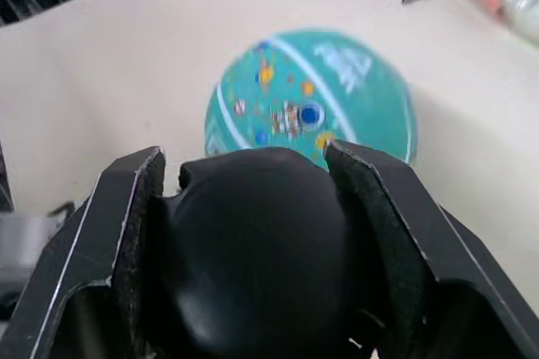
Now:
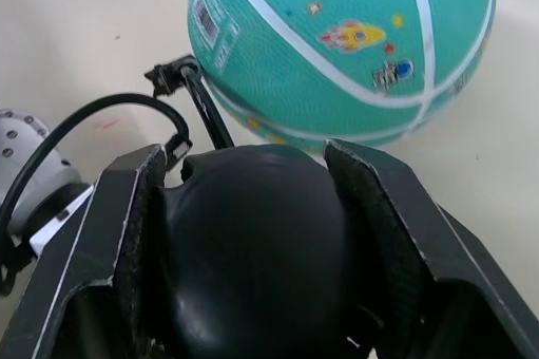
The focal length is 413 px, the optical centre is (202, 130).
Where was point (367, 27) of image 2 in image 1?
hidden
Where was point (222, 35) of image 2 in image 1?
hidden
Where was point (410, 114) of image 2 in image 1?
hidden
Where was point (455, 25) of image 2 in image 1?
hidden
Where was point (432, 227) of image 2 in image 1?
on the gripper
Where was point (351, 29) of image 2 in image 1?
hidden
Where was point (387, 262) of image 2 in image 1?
on the gripper
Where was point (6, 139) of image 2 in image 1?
hidden
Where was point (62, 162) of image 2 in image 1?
hidden
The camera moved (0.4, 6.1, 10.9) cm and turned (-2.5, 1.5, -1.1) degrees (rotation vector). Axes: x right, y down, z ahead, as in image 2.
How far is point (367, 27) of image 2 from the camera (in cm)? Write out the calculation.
Same point in image 1: hidden, so can't triangulate
Estimated depth ≈ 17.0 cm
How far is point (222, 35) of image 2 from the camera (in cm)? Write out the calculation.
Same point in image 1: hidden, so can't triangulate
Estimated depth ≈ 19.9 cm
